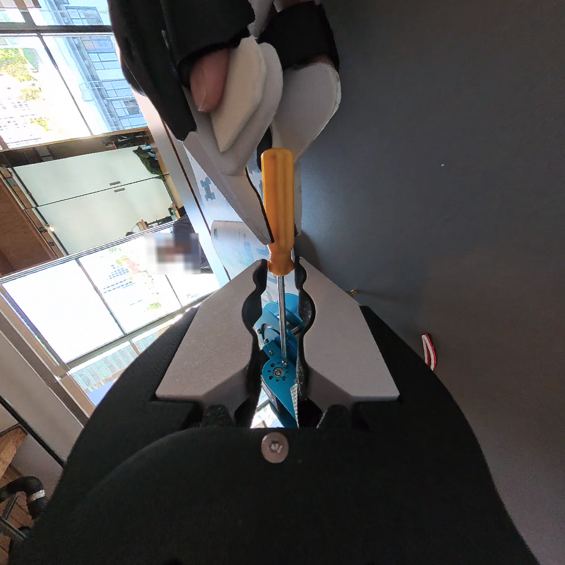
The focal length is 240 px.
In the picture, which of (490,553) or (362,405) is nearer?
(490,553)

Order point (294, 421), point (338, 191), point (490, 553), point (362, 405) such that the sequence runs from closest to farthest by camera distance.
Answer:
1. point (490, 553)
2. point (362, 405)
3. point (338, 191)
4. point (294, 421)

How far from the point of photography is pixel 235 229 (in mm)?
370

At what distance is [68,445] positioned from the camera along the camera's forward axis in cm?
281.7

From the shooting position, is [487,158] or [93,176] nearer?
[487,158]

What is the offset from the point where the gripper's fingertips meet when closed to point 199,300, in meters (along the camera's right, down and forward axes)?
(-1.289, 0.294, 3.510)

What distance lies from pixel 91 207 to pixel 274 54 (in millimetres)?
4131

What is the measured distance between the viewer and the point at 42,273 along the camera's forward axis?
271.2 centimetres

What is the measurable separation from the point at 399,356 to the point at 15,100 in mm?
4066

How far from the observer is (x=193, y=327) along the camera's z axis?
86 mm

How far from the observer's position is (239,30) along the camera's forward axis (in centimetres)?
9.1

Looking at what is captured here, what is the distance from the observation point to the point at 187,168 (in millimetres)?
467

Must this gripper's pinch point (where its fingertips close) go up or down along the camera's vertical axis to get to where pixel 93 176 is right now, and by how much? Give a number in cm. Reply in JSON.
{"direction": "up", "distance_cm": 139.5}

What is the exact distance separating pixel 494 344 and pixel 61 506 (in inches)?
7.10

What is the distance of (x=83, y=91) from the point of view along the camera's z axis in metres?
2.68

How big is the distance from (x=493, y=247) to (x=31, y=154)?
4.12 m

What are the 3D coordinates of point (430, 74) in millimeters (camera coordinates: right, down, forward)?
(64, -90, 102)

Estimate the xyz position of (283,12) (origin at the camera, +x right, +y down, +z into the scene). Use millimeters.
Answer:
(1, -119, 105)

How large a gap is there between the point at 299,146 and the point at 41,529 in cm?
15.7

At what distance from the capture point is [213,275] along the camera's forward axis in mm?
3697

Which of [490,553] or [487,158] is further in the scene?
[487,158]

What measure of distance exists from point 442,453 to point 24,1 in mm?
4249

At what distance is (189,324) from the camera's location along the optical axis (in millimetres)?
87

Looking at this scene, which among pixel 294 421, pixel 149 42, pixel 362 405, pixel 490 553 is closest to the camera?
pixel 490 553

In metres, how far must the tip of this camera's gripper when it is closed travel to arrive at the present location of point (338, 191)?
0.07

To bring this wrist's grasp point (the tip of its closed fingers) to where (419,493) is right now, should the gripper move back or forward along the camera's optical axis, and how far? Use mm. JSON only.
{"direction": "back", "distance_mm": 109}

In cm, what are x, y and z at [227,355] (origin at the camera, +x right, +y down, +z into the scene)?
(-1.7, 2.3, 7.5)
